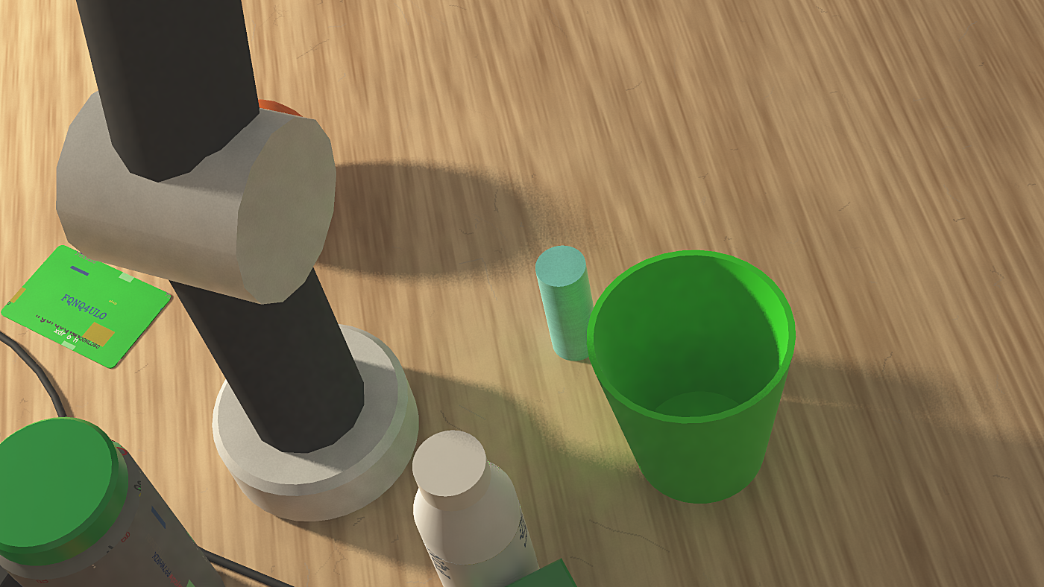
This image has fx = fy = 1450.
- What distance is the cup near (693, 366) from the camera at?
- 705 millimeters
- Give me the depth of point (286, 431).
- 677 millimeters
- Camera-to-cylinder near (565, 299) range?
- 699 millimeters
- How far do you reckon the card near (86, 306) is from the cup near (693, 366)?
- 344 millimeters
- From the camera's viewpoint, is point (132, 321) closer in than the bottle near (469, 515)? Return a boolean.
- false
